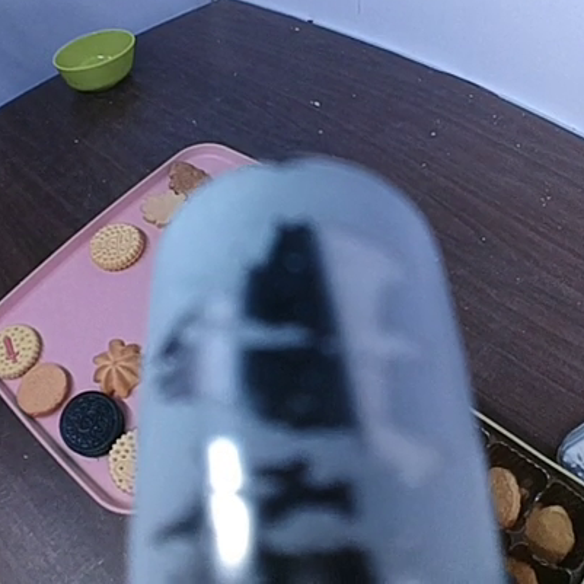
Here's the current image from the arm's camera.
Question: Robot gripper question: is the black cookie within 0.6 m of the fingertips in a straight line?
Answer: yes

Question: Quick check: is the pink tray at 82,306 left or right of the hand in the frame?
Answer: left

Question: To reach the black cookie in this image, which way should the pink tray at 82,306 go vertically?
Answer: down

